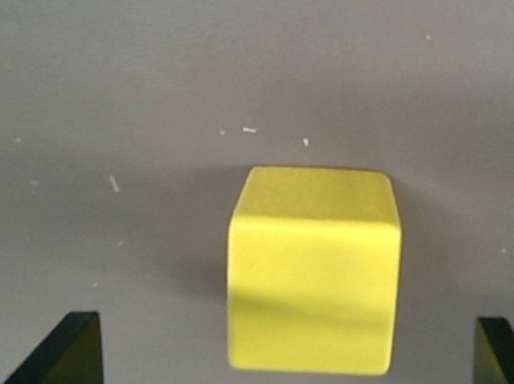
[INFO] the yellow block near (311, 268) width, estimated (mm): 50
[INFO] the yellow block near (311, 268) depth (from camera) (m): 0.185
